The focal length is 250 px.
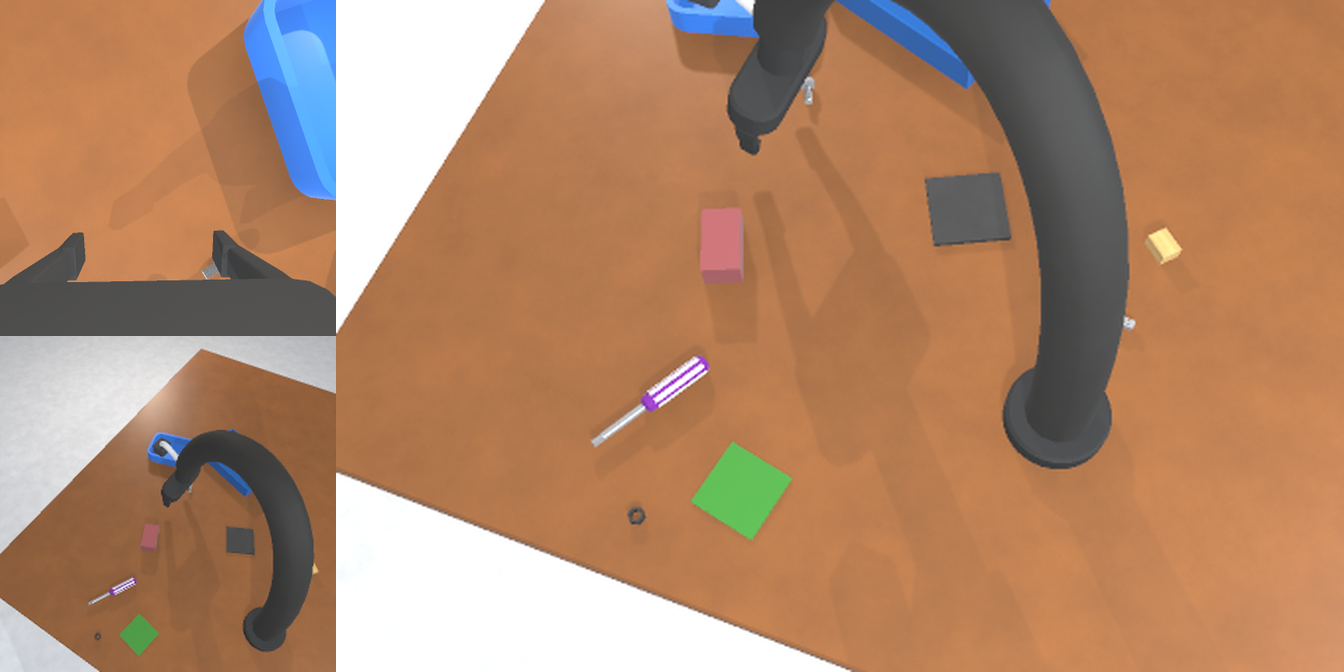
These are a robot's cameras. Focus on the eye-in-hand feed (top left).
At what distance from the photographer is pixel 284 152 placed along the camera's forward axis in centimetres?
18.0

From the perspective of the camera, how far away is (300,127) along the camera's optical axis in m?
0.158

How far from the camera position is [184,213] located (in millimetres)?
174

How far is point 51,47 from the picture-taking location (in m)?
0.169

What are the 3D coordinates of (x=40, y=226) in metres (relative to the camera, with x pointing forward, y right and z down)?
(0.162, -0.086, 0.040)

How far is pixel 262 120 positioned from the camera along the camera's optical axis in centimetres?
18.4

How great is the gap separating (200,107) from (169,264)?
4.41 inches

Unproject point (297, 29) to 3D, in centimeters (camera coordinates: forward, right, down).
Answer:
(18.7, 9.2, -9.8)

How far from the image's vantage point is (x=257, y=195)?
18.1 cm

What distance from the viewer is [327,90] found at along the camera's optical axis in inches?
7.38

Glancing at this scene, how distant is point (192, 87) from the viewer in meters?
0.179

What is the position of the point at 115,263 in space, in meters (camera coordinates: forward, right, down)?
(0.166, -0.036, 0.066)

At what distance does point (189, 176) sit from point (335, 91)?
121 mm

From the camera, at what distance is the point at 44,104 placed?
0.547 feet
